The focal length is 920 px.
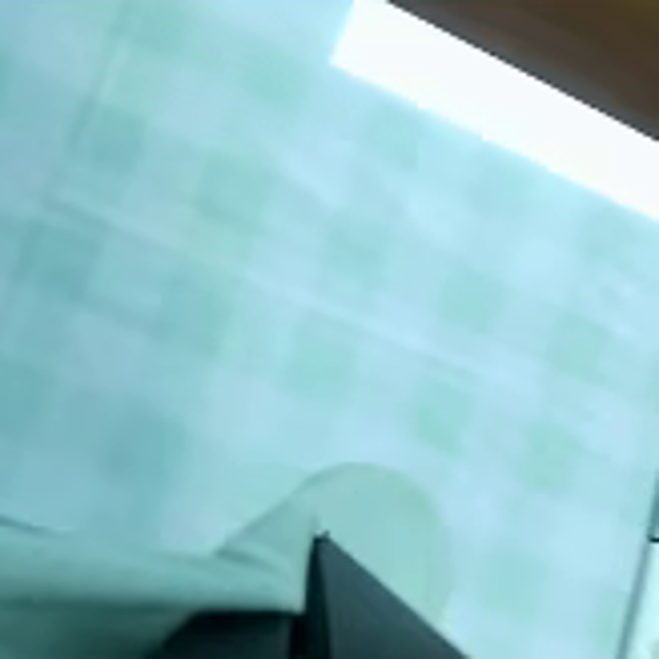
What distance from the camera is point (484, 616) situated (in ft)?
1.825

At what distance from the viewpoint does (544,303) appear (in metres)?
0.618

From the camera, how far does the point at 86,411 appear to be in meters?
0.502

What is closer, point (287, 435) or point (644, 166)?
point (287, 435)

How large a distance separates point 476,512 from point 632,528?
4.60 inches

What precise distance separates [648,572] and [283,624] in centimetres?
52.1

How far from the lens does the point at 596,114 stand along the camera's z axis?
2.182 ft

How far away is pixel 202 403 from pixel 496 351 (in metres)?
0.196

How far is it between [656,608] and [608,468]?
97 millimetres

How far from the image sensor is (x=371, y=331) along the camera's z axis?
569mm

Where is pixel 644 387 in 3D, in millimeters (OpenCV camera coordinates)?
(214, 40, 632)

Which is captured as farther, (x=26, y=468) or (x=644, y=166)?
(x=644, y=166)

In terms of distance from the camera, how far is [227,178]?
1.837ft

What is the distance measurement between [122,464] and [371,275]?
0.632 ft

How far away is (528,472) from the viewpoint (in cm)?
58.6

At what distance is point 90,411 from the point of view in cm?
50.3

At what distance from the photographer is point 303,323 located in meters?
0.556

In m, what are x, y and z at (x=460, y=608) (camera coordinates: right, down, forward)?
(0.079, 0.169, 0.552)

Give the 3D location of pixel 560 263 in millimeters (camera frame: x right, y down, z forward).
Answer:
(155, -44, 630)

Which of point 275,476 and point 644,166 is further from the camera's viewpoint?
point 644,166

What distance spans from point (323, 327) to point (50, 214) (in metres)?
0.171
